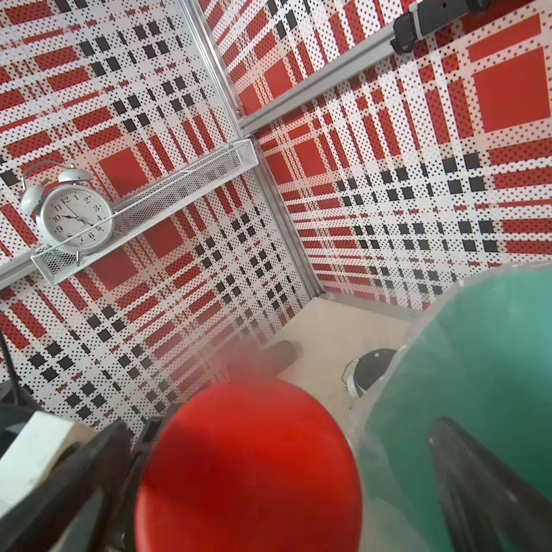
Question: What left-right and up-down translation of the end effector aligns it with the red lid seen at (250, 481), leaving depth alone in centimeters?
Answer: 0.8 to the left; 0.3 down

